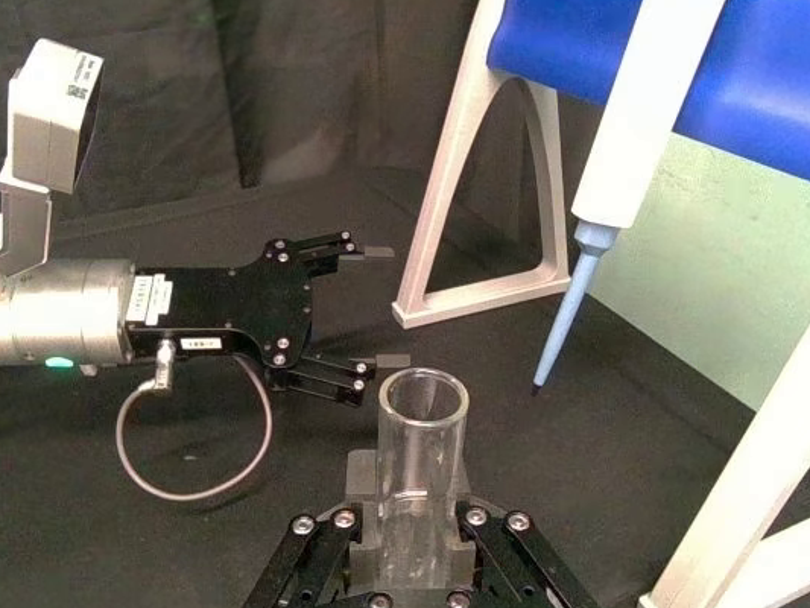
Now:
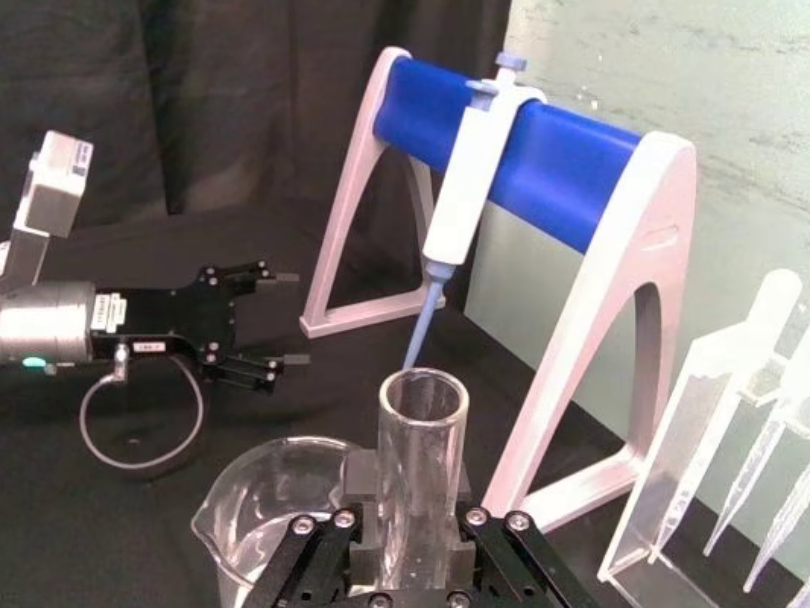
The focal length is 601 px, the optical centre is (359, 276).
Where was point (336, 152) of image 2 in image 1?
[430, 112]
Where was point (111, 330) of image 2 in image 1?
[152, 322]
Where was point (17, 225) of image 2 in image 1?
[5, 178]
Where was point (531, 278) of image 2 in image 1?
[664, 255]
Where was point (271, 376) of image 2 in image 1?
[359, 383]
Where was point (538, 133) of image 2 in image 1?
[766, 15]
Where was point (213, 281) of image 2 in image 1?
[283, 258]
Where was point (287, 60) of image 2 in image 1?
[373, 2]
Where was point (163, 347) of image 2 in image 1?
[219, 344]
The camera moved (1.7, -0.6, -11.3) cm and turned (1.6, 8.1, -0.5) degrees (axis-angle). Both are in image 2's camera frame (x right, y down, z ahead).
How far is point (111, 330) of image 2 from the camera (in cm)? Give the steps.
Match in image 1: (152, 322)
Lens distortion: small
Without the rotation = (152, 322) rotated by (-1.6, -8.1, 0.5) degrees = (50, 340)
Shift in x = 50 - 111 = -61 px
Pixels from centre = 50 - 359 = -309 px
Depth = (focal length * move right - pixels from centre * move ahead) / shift = (601 * 1.7 - (-309) * (-11.3)) / (-61) = (1021.7 - 3491.7) / (-61) = -2470 / (-61) = 40.5 cm
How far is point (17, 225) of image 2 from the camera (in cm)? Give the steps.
Match in image 1: (5, 178)
Lens distortion: small
Without the rotation = (5, 178) rotated by (-1.6, -8.1, 0.5) degrees = (-118, 182)
Shift in x = -118 - 17 = -135 px
Pixels from centre = -118 - 359 = -477 px
Depth = (focal length * move right - pixels from centre * move ahead) / shift = (601 * 1.7 - (-477) * (-11.3)) / (-135) = (1021.7 - 5390.1) / (-135) = -4368.4 / (-135) = 32.4 cm
